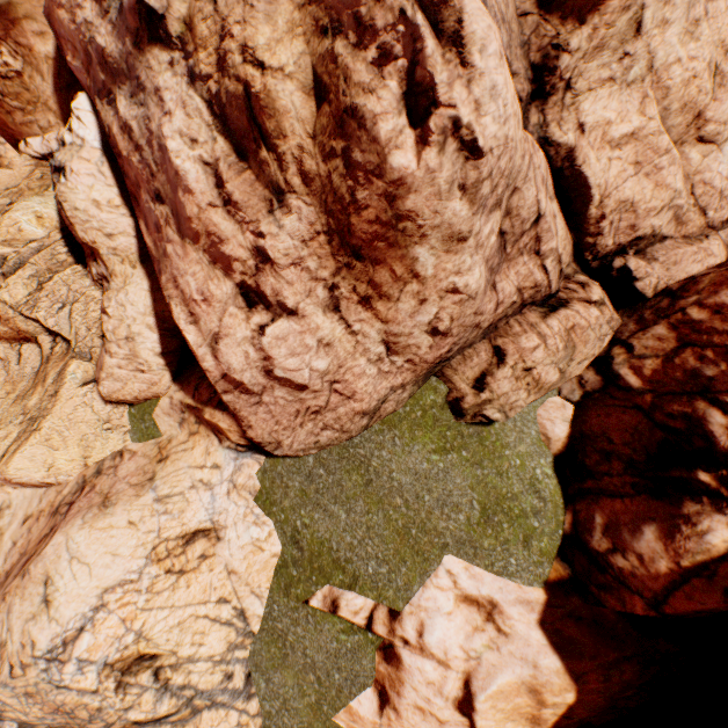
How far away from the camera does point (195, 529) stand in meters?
6.70

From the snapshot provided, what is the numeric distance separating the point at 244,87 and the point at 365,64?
1535 mm

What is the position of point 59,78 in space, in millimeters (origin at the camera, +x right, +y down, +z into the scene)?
(-5941, -5582, 7260)

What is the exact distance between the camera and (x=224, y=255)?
17.2 feet

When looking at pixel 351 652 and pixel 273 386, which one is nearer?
pixel 273 386

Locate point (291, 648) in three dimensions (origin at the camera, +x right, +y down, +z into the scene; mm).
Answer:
(-1324, 5197, 6804)

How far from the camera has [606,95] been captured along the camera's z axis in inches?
194

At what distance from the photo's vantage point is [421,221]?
164 inches

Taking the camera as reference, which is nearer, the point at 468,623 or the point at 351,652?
the point at 468,623

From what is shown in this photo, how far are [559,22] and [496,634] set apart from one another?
27.9 ft

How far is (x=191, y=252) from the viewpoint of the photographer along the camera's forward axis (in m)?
5.42

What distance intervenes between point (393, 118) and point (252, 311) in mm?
3068

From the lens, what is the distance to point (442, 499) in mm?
6145

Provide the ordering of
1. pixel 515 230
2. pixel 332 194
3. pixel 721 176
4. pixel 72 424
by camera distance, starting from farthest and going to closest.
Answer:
pixel 72 424
pixel 721 176
pixel 515 230
pixel 332 194

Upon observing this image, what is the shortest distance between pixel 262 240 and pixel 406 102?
7.66ft

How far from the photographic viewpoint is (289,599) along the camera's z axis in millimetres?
6833

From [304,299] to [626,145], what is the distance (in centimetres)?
499

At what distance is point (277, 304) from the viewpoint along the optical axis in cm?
522

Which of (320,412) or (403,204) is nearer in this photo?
(403,204)

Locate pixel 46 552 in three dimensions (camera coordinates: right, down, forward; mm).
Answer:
(-5101, 3028, 6011)

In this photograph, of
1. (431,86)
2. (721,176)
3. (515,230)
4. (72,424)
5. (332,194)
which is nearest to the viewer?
(431,86)

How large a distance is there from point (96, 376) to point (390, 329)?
6221mm

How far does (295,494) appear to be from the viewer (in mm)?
6856
